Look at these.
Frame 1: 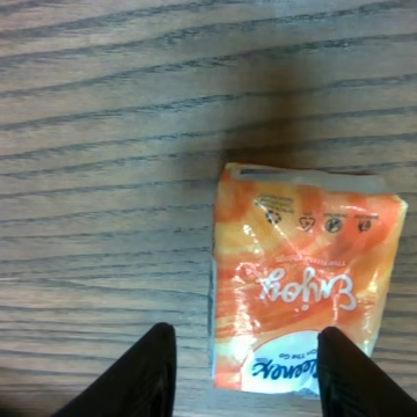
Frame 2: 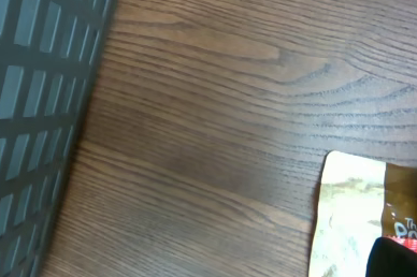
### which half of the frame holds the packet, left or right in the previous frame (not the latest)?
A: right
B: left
A: right

